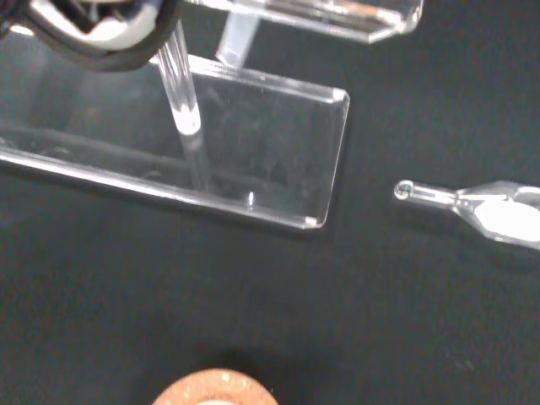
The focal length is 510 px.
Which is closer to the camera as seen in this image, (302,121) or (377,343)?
(377,343)

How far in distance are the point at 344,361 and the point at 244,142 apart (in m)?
0.149

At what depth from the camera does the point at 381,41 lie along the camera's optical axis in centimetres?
36.3

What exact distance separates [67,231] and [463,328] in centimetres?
24.4

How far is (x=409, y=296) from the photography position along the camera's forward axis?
312 mm

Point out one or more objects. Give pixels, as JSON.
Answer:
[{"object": "small clear glass scoop", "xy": [481, 209]}]

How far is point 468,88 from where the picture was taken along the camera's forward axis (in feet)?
1.166

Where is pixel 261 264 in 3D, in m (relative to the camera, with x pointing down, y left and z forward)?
(0.037, 0.006, 0.314)

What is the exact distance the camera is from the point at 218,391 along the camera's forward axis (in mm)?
267

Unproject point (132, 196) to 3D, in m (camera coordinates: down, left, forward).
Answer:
(-0.005, 0.087, 0.322)

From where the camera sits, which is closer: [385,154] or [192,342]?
[192,342]

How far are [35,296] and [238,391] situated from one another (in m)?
0.132

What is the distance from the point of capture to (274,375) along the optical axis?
29.6 centimetres

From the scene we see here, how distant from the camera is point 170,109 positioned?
34.0cm

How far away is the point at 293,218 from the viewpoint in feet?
1.058

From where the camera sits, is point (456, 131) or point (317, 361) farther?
point (456, 131)

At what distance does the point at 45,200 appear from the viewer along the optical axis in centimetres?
31.9

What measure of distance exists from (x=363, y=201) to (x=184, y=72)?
0.448 feet
